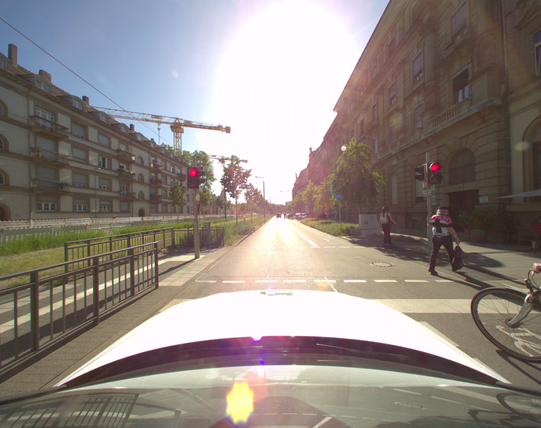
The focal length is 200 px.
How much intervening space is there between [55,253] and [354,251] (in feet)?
43.6

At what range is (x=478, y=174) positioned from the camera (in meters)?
10.5

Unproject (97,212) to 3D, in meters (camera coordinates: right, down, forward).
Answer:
(-24.47, -0.04, 28.01)

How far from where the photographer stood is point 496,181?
31.4 feet

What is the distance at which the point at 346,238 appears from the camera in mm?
12702

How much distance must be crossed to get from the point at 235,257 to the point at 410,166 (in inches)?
623

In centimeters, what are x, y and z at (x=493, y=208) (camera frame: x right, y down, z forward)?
(1041, -22, 960)

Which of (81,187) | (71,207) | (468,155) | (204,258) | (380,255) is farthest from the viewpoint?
(81,187)

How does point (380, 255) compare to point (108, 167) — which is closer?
point (380, 255)

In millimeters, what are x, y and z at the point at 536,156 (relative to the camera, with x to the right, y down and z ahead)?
(10895, -2303, 8413)

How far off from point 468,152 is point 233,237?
1417cm

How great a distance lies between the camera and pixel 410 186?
16.1 meters

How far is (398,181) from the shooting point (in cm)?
1732

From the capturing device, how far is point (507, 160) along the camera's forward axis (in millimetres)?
9115

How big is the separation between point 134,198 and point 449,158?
40.7m

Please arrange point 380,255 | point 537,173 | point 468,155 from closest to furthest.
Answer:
point 380,255 < point 537,173 < point 468,155

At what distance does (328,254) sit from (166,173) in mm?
47430

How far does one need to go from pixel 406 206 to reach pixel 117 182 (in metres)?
38.8

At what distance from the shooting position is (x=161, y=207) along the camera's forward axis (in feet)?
143

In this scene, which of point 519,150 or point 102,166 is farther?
point 102,166

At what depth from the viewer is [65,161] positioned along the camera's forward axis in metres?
23.8

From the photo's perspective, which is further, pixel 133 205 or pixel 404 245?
pixel 133 205

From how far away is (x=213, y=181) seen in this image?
218ft
